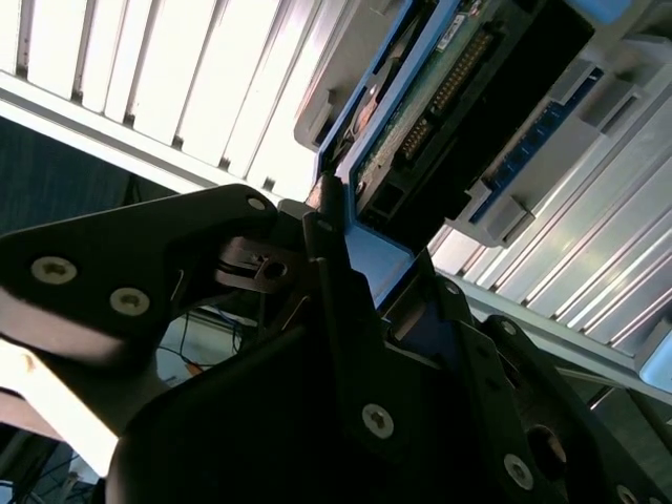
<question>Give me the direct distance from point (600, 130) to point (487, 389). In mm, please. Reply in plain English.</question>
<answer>285mm or so.</answer>
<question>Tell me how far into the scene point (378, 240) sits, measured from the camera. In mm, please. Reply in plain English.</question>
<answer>It's 132mm away.</answer>
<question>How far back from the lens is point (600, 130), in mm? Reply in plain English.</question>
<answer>I'd say 294mm.</answer>
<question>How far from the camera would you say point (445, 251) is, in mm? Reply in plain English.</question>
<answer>Approximately 382mm.</answer>
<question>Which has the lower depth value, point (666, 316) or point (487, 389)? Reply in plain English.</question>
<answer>Closer: point (487, 389)</answer>
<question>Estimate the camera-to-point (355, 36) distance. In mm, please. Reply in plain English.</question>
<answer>About 285mm from the camera.</answer>
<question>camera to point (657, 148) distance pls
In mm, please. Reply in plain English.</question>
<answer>328mm or so.</answer>
